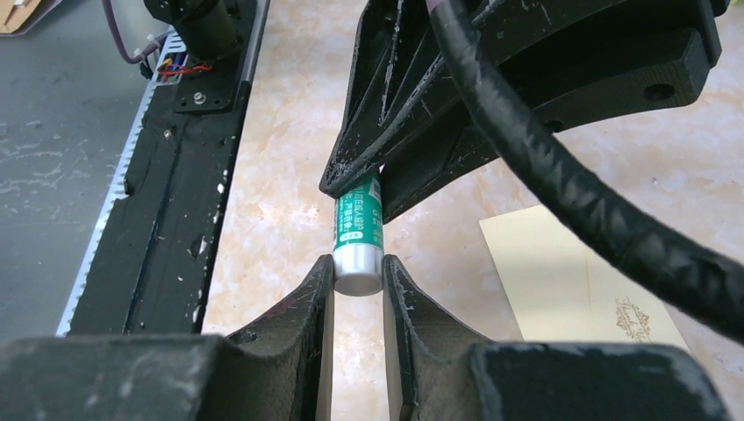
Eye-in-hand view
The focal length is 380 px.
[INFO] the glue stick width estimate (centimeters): 1.7
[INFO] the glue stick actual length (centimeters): 4.3
